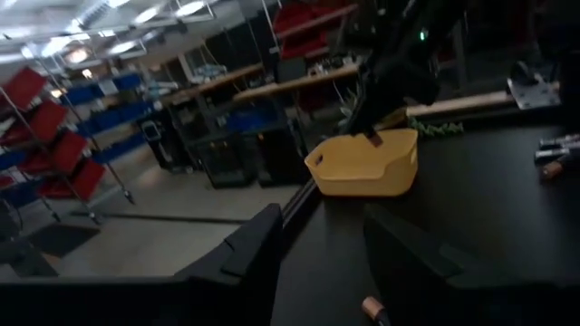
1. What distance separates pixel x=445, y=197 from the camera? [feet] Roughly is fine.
1 foot
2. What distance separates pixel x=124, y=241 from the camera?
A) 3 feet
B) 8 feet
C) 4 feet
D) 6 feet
B
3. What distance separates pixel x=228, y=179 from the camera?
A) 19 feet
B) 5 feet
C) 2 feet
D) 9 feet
D
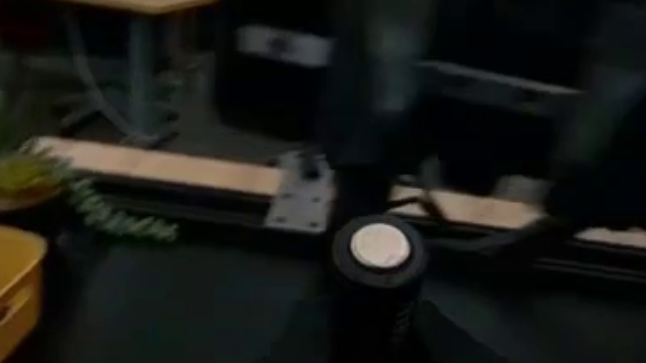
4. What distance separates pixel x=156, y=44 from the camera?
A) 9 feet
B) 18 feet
A
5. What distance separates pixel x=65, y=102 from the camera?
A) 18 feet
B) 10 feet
B
